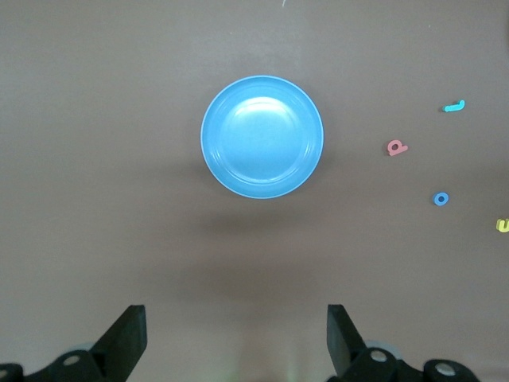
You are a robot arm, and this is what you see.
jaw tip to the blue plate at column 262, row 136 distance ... 382 millimetres.
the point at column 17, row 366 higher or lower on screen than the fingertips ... Lower.
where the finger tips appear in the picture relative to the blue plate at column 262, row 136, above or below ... Below.
